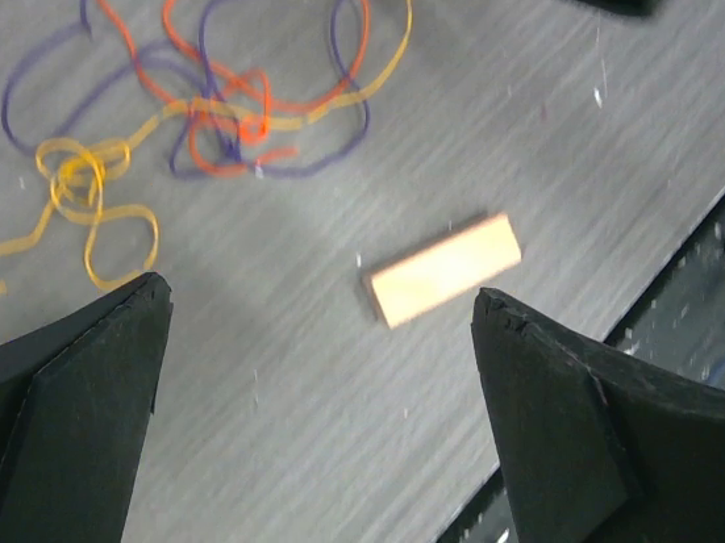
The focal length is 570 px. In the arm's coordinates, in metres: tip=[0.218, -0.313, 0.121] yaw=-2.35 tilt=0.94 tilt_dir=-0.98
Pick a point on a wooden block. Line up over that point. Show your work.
Wooden block: at (453, 266)
Where the gripper would land: (259, 279)
Offset right in the image ≈ 0.088 m
Offset up in the image ≈ 0.007 m
Image right, in the arm's axes = (cos(yaw), sin(yaw)) = (cos(-2.35), sin(-2.35)) = (-0.703, -0.711)
Image up, in the arm's axes = (-sin(yaw), cos(yaw)) = (0.711, -0.703)
Move = offset right × image right + offset up × image up = 0.088 × (-0.703, -0.711) + 0.007 × (0.711, -0.703) = (-0.057, -0.067) m
New position = tip + move = (0.218, -0.313) + (-0.057, -0.067) = (0.161, -0.380) m
Distance to move = √((-0.057)² + (-0.067)²) = 0.088 m
Lined up already (within 0.02 m)? 0.088 ≥ 0.02, so no
